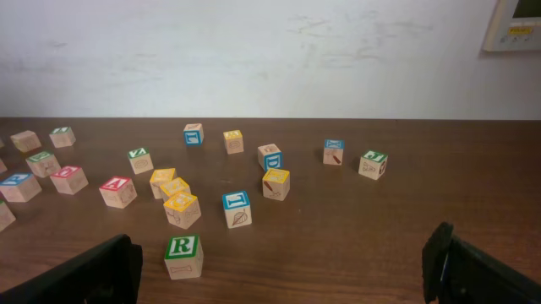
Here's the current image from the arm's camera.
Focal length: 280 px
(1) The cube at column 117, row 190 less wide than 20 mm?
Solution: No
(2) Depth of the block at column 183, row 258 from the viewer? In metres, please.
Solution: Around 0.27 m.
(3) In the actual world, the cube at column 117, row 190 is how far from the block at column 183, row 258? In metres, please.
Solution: Approximately 0.16 m.
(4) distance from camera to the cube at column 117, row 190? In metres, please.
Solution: Maybe 0.37 m.
